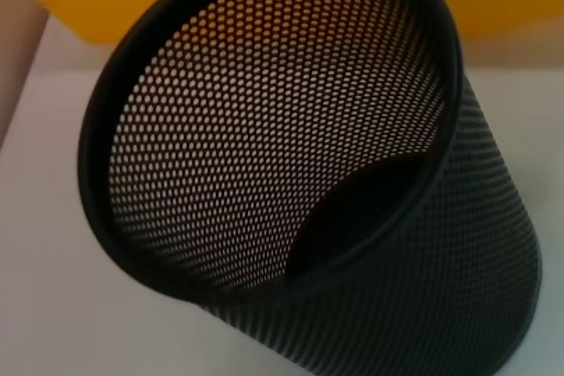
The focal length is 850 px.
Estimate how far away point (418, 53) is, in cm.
20.8
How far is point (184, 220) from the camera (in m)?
0.21
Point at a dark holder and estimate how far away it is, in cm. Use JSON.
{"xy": [294, 171], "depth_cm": 25.2}
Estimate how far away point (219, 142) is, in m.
0.22
